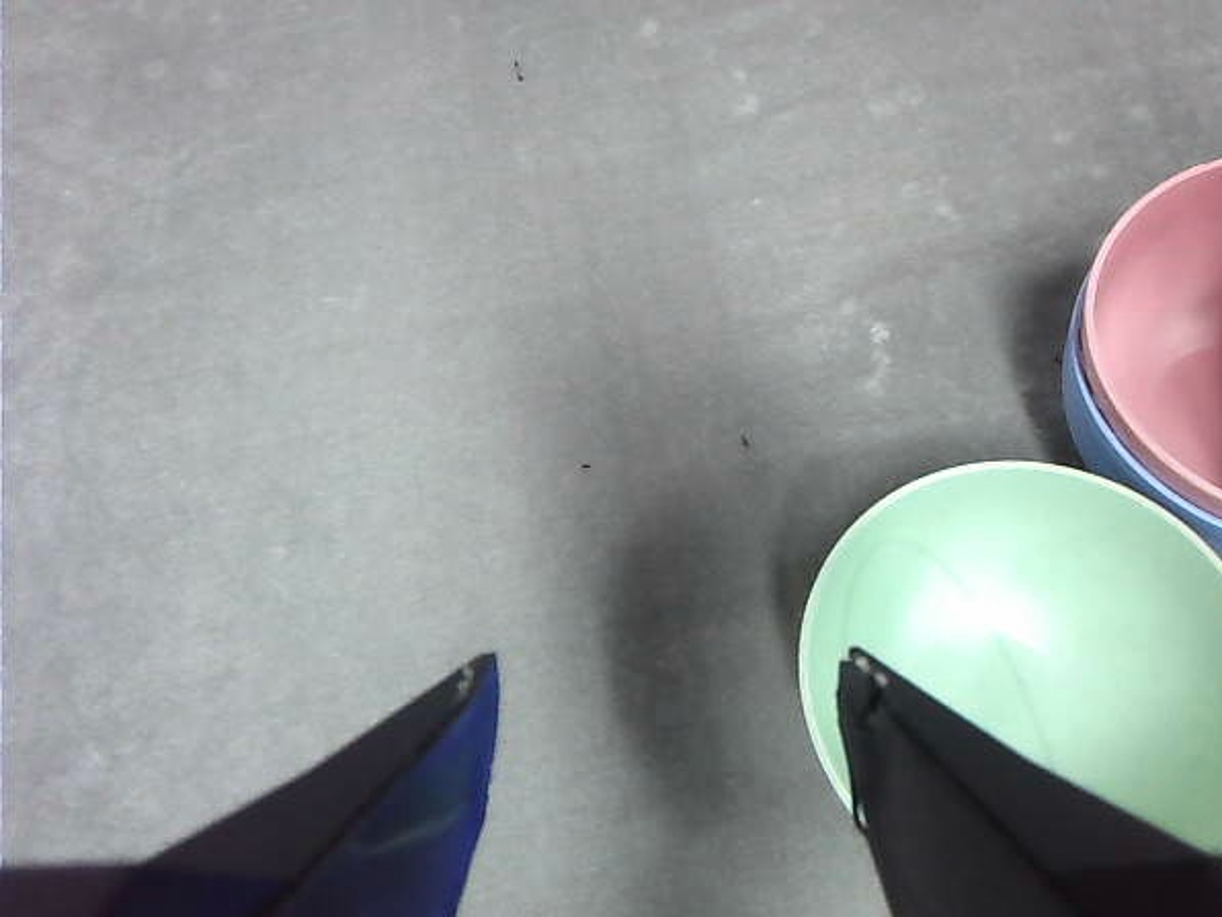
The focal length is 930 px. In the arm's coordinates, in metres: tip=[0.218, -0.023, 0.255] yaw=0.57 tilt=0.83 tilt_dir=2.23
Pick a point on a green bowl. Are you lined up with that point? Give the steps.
Green bowl: pixel (1046, 600)
Spot straight below the gripper: (738, 859)
Gap right in the picture ≈ 0.123 m
Gap up in the picture ≈ 0.088 m
Picture right, in the arm's axes = (cos(yaw), sin(yaw)) = (cos(0.57), sin(0.57)) = (0.842, 0.540)
Picture up, in the arm's axes = (-sin(yaw), cos(yaw)) = (-0.540, 0.842)
Move = gap right × picture right + gap up × picture up = 0.123 × (0.842, 0.540) + 0.088 × (-0.540, 0.842) = (0.056, 0.141) m
Goal = tip + move = (0.218, -0.023) + (0.056, 0.141) = (0.274, 0.118) m
Distance to move = √(0.056² + 0.141²) = 0.152 m
Lined up (within 0.02 m)? 0.152 ≥ 0.02, so no
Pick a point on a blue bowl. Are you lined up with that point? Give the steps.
Blue bowl: pixel (1104, 452)
Spot straight below the gripper: (738, 859)
Gap right in the picture ≈ 0.144 m
Gap up in the picture ≈ 0.134 m
Picture right, in the arm's axes = (cos(yaw), sin(yaw)) = (cos(0.57), sin(0.57)) = (0.842, 0.540)
Picture up, in the arm's axes = (-sin(yaw), cos(yaw)) = (-0.540, 0.842)
Move = gap right × picture right + gap up × picture up = 0.144 × (0.842, 0.540) + 0.134 × (-0.540, 0.842) = (0.049, 0.191) m
Goal = tip + move = (0.218, -0.023) + (0.049, 0.191) = (0.267, 0.168) m
Distance to move = √(0.049² + 0.191²) = 0.197 m
Lined up (within 0.02 m)? 0.197 ≥ 0.02, so no
